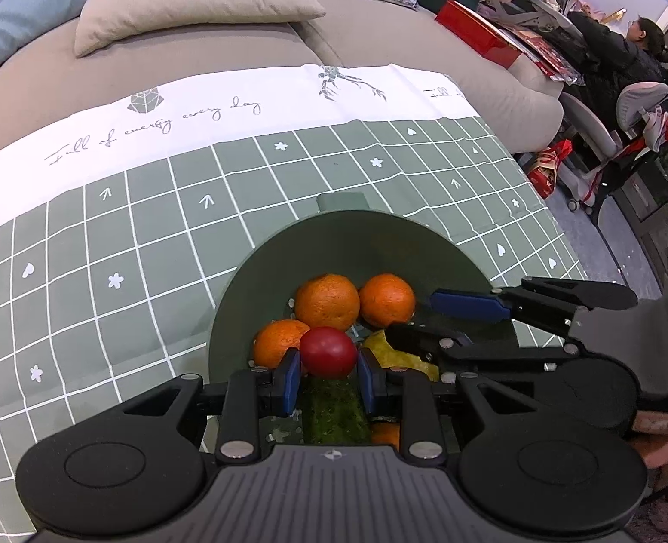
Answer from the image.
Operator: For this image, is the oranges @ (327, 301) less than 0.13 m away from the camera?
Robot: No.
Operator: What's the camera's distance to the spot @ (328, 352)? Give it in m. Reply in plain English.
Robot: 0.147 m from the camera.
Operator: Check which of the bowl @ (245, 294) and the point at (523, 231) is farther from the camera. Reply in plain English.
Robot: The more distant is the point at (523, 231).
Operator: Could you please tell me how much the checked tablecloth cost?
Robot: I can't tell the tablecloth's price from the photo.
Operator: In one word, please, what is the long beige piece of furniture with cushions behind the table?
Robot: Sofa
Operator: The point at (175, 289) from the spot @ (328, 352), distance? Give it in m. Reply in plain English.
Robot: 0.147 m or so.
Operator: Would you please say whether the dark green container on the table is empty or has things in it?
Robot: It has several fruit-like and vegetable-like items in it.
